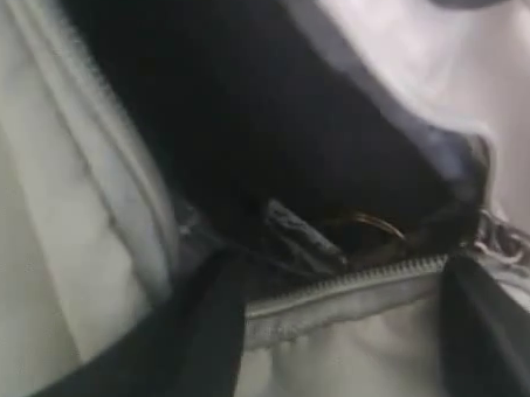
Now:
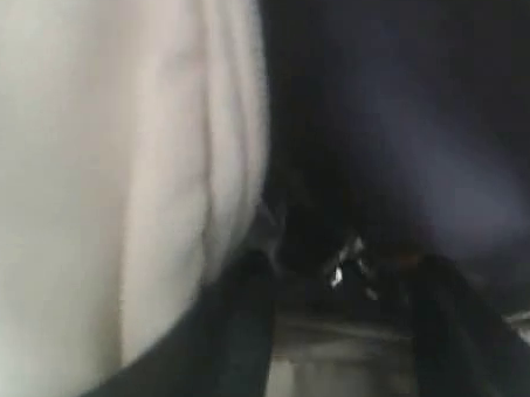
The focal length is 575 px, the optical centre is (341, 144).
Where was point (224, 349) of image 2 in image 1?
on the gripper
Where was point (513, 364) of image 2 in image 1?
on the gripper
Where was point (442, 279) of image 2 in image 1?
on the gripper
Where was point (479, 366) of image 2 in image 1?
on the gripper
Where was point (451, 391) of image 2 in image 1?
on the gripper
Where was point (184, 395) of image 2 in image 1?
on the gripper
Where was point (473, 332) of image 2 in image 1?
on the gripper
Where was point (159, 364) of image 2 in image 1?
on the gripper
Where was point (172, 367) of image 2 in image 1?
on the gripper
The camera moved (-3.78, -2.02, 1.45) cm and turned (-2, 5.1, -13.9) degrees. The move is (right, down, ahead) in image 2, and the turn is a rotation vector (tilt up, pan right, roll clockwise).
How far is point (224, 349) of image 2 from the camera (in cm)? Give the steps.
In image 1: it moves with the camera, so can't triangulate
Estimated depth ≈ 8.4 cm
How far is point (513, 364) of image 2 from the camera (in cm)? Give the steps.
In image 1: it moves with the camera, so can't triangulate
Estimated depth ≈ 7.9 cm
